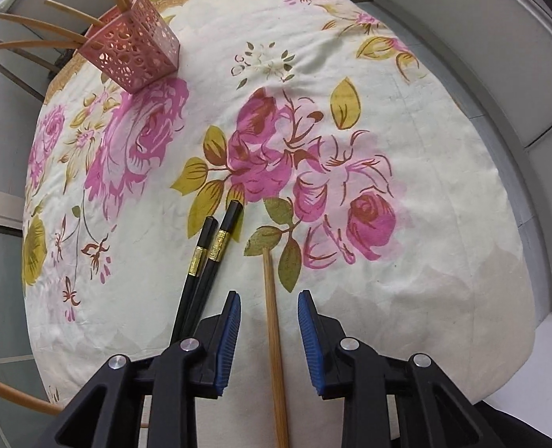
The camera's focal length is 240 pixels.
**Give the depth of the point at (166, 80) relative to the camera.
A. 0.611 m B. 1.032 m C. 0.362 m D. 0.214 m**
D. 0.214 m

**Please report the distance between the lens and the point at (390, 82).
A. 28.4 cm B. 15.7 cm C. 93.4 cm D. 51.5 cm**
B. 15.7 cm

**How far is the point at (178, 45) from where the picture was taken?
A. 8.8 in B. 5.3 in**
A. 8.8 in

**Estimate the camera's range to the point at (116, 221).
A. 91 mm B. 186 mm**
B. 186 mm

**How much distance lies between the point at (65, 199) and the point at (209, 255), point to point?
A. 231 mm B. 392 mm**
A. 231 mm

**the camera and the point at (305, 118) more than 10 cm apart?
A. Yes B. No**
A. Yes

